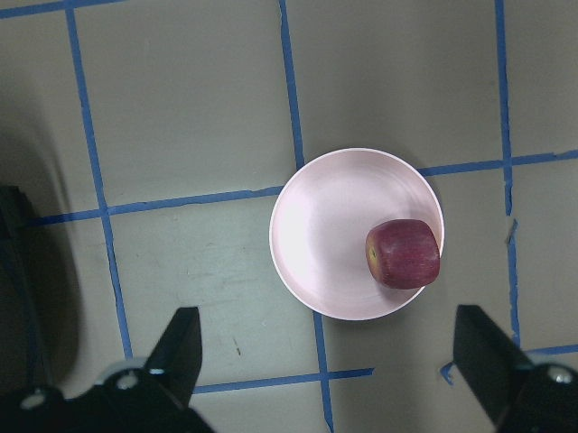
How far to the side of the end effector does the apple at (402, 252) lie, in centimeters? Right: 9.0 cm
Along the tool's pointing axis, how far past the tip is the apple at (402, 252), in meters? About 0.267 m
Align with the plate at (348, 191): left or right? Right
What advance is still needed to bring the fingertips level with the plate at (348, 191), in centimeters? About 34.1 cm
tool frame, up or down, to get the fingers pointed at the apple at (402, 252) Down
